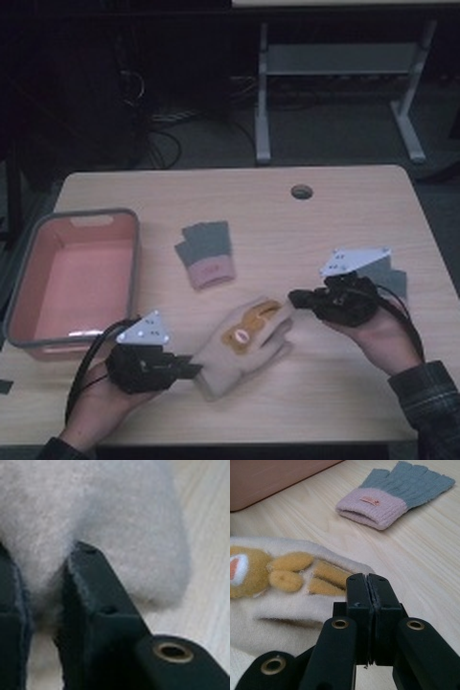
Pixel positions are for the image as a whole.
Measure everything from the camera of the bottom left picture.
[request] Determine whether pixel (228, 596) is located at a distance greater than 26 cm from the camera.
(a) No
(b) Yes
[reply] a
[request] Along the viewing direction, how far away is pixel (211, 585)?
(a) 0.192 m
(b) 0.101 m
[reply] a
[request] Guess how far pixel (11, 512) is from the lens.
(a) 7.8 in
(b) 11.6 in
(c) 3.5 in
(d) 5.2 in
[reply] c
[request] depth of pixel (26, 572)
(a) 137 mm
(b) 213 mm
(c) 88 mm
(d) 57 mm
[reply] c
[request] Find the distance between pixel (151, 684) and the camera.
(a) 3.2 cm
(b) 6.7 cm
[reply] b
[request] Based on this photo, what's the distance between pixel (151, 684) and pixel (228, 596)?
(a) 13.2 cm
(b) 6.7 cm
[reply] a
